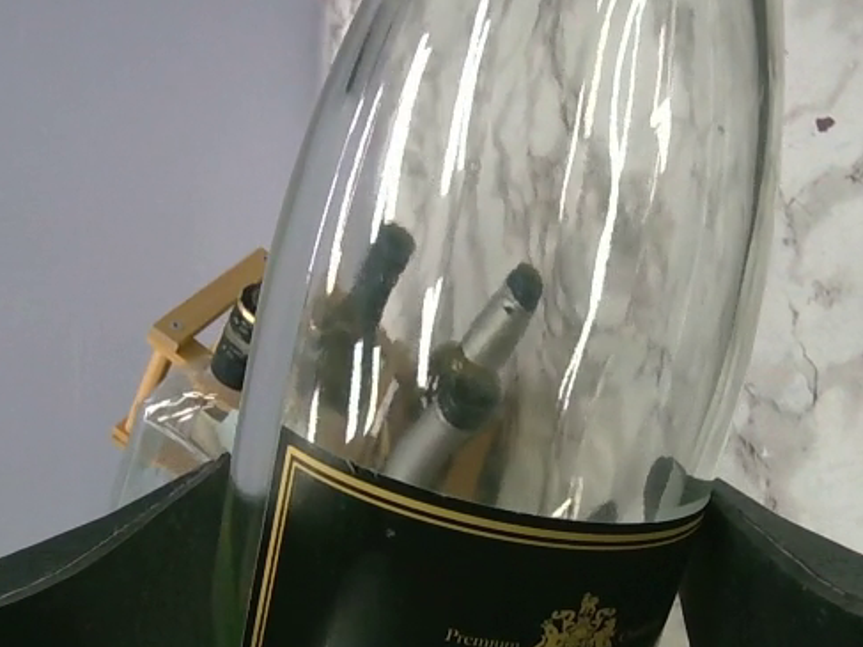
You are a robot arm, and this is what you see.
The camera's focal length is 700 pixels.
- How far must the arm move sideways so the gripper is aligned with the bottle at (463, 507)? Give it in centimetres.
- Relative to the jaws, the side-to-side position of the bottle at (463, 507) is 0.4 centimetres right.
